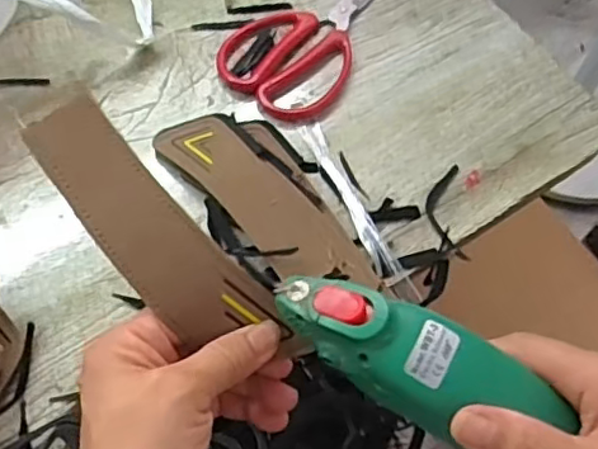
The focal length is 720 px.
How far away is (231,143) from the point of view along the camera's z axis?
500 millimetres

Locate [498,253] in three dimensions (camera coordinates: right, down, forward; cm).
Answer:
(28.6, 4.1, 104.0)

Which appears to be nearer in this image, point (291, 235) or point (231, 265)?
point (231, 265)

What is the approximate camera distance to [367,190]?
0.515 metres

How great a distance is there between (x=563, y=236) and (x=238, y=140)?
667mm

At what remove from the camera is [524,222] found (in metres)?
1.034

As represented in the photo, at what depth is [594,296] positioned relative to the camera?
0.998 meters

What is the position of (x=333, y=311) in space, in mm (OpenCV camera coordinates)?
(14, 35, 294)

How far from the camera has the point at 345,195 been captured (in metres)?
0.501

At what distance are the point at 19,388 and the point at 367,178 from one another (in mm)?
269

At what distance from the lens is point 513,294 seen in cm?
102.7

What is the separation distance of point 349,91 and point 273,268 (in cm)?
16.6

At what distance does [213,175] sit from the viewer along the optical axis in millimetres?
493

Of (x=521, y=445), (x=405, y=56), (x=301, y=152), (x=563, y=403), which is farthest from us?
(x=405, y=56)

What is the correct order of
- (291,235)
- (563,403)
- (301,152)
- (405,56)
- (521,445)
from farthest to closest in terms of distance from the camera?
(405,56) > (301,152) > (291,235) > (563,403) > (521,445)

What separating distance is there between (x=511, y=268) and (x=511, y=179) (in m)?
0.539

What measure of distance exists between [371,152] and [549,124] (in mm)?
141

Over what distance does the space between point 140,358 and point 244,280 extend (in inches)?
2.15

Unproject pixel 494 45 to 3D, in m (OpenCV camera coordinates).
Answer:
(0.160, -0.148, 0.587)

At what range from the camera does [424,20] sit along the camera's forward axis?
1.959 ft

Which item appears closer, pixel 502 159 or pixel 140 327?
pixel 140 327

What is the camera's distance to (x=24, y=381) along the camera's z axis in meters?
0.436

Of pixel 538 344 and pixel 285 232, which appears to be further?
pixel 285 232
